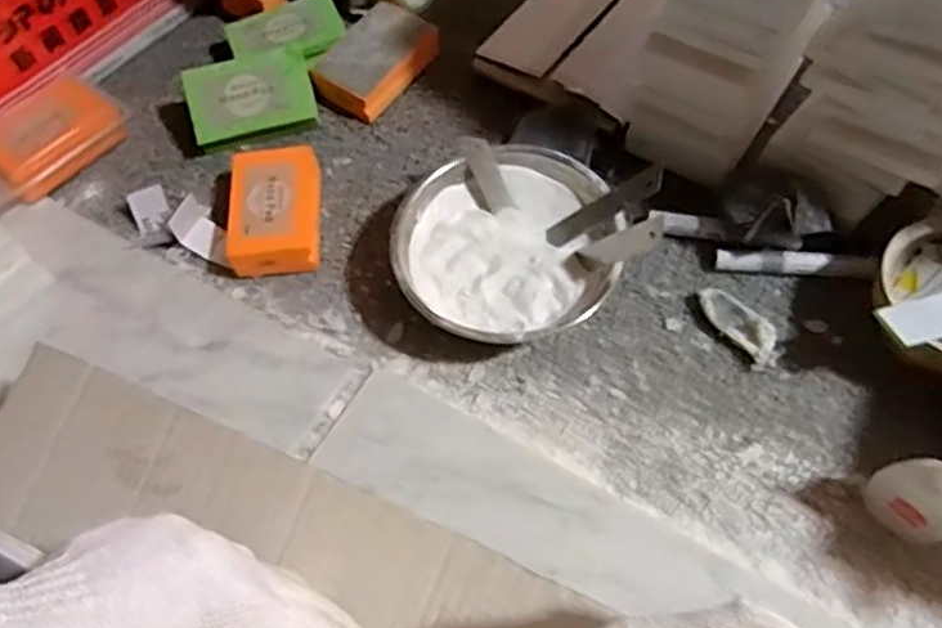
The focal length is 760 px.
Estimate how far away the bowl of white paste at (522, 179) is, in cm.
51.0
